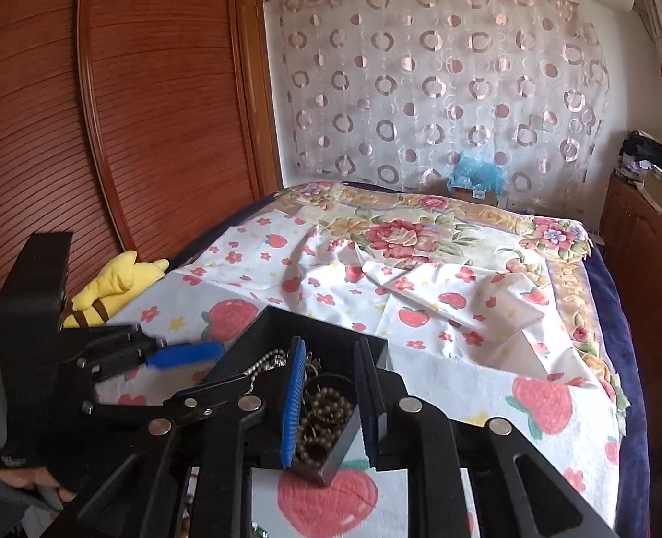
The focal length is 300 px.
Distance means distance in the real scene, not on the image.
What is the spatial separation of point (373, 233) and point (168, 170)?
79.3 cm

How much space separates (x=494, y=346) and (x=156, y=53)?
1326mm

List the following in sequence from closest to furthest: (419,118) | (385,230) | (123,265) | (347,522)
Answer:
1. (347,522)
2. (123,265)
3. (385,230)
4. (419,118)

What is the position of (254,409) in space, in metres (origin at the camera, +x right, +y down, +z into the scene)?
(-0.022, 0.040, 0.075)

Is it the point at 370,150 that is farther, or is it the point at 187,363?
the point at 370,150

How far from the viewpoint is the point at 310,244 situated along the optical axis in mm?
1004

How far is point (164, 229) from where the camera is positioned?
3.071 ft

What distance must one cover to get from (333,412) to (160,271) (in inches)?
26.45

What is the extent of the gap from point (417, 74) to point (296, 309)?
167.7cm

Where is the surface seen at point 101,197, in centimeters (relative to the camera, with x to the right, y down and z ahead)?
(-72.1, -22.9, 70.3)

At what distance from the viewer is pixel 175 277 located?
0.458 metres

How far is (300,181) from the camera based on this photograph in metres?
2.344

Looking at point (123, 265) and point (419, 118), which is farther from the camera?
point (419, 118)

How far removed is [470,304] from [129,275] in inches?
33.95

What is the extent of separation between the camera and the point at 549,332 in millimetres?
472

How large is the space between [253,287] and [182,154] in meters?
0.597

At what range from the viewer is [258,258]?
924mm

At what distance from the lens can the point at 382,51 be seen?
4.965ft

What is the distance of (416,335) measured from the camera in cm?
64.8

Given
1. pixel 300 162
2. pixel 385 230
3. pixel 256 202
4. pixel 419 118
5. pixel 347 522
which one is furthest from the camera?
pixel 300 162

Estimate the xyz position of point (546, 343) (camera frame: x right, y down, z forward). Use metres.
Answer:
(0.428, 0.145, 0.460)

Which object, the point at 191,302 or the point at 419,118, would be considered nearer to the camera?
the point at 191,302

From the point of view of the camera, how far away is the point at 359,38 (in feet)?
4.952
